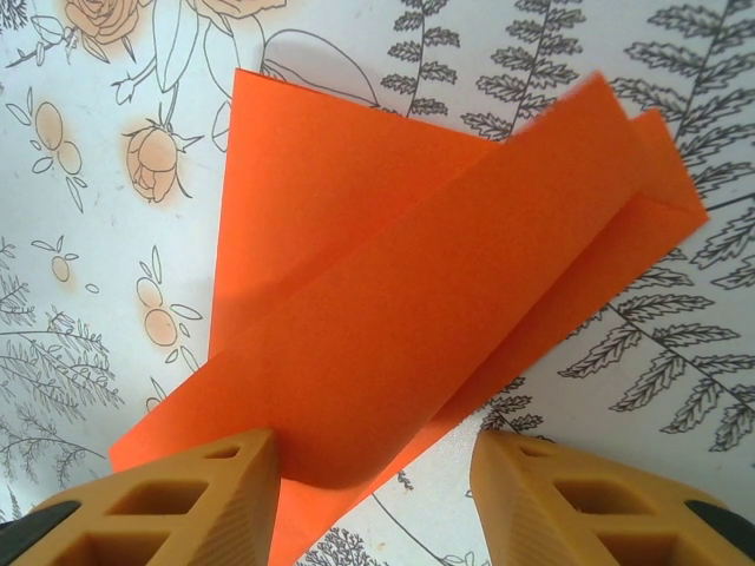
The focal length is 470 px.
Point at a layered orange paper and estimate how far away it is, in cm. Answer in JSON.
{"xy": [405, 260], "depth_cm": 7.7}
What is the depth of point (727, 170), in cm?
6.2
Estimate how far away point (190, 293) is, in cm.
11.7
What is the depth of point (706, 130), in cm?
6.2
